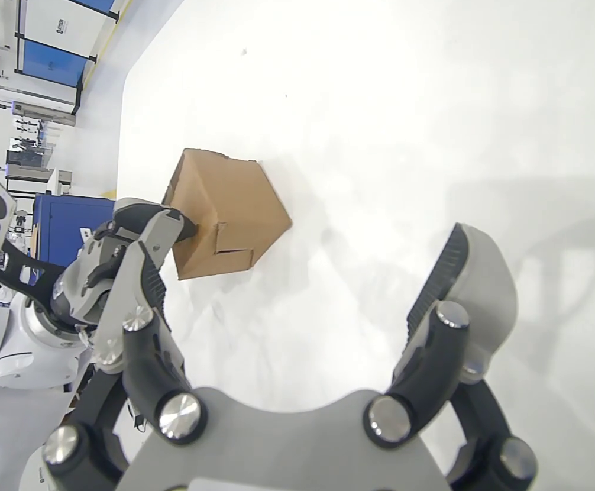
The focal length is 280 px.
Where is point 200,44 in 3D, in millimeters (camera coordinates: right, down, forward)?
(-139, -297, 381)

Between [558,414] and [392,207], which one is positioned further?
[392,207]

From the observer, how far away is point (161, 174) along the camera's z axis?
0.468 m

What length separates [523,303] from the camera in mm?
149

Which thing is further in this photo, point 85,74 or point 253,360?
point 85,74

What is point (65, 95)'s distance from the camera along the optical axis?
4034 millimetres

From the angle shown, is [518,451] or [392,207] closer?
[518,451]

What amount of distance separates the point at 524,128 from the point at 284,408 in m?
0.276

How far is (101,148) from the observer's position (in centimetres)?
331.3

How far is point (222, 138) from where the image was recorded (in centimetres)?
33.7

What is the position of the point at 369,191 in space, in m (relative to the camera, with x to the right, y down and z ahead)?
(0.056, -0.040, 0.206)

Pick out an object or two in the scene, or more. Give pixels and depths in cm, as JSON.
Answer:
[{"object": "brown carton", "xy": [230, 209], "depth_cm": 22.1}]

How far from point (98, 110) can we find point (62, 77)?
4.026 feet

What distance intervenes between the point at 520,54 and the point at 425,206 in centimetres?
9.5

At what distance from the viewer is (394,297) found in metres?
0.196

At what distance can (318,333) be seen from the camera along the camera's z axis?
23.9cm

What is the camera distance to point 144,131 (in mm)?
529

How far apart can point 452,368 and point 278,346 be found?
0.215 m
